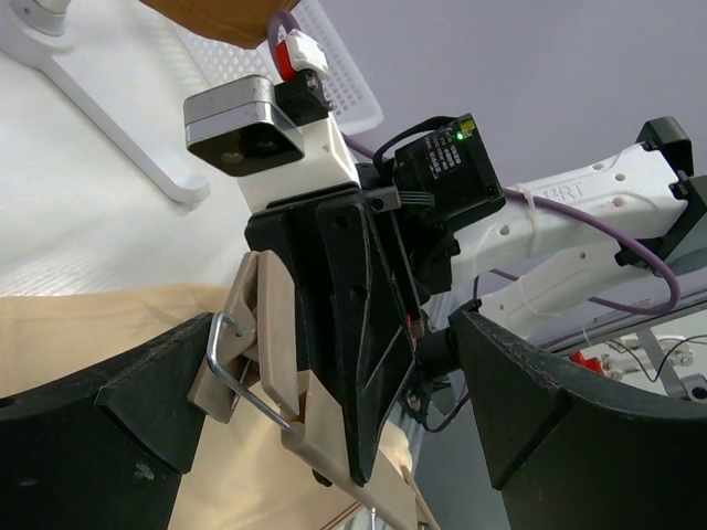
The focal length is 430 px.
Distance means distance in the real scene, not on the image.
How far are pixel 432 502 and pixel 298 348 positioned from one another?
1.416 feet

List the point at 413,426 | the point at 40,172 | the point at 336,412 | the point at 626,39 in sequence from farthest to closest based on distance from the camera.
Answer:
the point at 626,39 > the point at 413,426 > the point at 40,172 > the point at 336,412

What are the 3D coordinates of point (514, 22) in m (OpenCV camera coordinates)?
(0.245, -0.387, 0.665)

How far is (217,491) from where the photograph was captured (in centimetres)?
31.9

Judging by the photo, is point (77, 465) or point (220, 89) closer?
point (77, 465)

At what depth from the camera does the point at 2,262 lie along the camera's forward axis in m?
0.274

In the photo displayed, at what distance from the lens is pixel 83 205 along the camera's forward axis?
13.15 inches

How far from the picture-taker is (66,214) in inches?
12.62

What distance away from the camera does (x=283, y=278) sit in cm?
14.5

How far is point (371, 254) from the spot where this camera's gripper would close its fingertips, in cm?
6.2

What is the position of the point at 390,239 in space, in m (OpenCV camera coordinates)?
(0.018, -0.017, 0.229)

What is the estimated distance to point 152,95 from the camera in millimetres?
447

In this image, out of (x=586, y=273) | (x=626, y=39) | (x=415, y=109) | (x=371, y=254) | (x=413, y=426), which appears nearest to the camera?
(x=371, y=254)

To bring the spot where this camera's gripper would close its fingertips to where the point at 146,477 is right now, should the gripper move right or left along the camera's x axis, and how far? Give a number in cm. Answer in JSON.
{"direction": "left", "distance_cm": 4.2}

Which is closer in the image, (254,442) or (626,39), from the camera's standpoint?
(254,442)

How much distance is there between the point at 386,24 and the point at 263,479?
701 mm

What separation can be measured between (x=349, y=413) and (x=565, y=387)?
120 millimetres

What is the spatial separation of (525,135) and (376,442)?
683 mm

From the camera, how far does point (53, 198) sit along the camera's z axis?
31.8cm

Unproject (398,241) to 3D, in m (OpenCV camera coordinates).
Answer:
(0.022, -0.016, 0.231)

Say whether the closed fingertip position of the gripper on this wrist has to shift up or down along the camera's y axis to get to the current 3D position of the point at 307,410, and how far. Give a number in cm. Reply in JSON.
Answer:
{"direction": "down", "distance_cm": 3.3}

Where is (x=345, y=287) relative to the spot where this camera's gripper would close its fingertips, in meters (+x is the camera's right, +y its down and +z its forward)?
(0.001, -0.009, 0.048)

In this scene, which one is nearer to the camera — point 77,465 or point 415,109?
point 77,465

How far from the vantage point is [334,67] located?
2.231 feet

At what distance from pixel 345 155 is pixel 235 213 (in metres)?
0.287

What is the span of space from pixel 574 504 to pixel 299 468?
0.354 metres

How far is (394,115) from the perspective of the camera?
784mm
